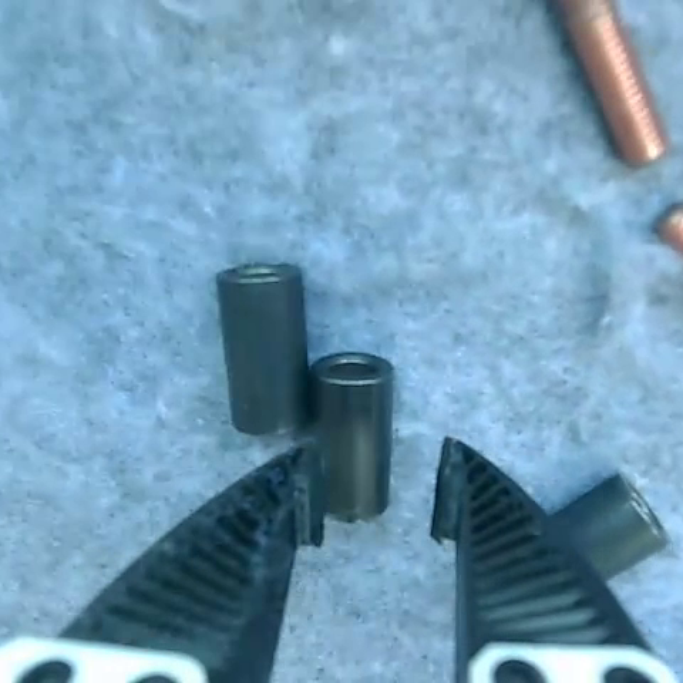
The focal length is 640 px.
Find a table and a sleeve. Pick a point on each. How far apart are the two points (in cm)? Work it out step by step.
Table: at (67, 214), depth: about 14.3 cm
Sleeve: at (353, 429), depth: about 13.6 cm
Difference in the image plane: about 7.9 cm
Depth difference = 14.3 - 13.6 = 0.7 cm
Distance = sqrt(difference in the image plane^2 + depth difference^2) = sqrt(7.9^2 + 0.7^2) = 7.9 cm
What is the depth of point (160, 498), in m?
0.16
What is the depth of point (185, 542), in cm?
9.6
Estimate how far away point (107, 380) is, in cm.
15.5
